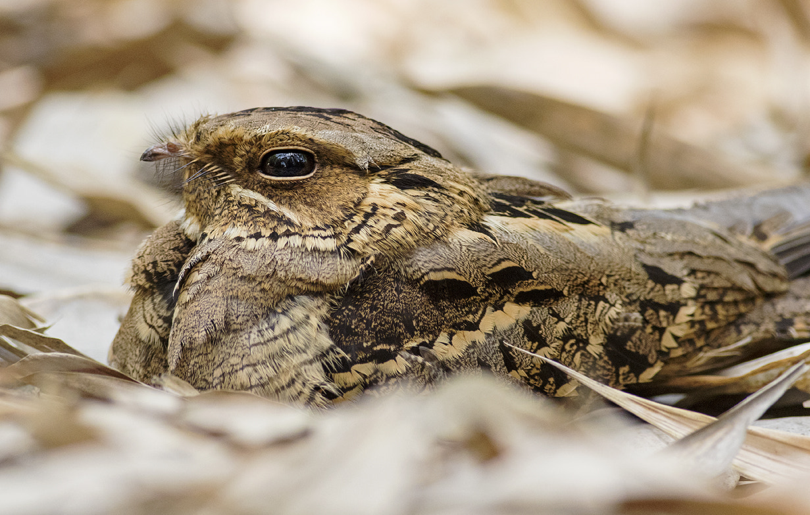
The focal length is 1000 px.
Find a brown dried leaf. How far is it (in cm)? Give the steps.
Pixel: (612, 139)
Edges: (449, 91), (770, 178)
Size in the image = sqrt((770 - 449)^2 + (178 - 91)^2) = 333 px
Real size: about 9.5 cm
Distance = focal length * real size / size in the image = 1000 * 9.5 / 333 = 28.5 cm
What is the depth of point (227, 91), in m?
0.353
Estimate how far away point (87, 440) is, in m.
0.125
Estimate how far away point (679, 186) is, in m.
0.288
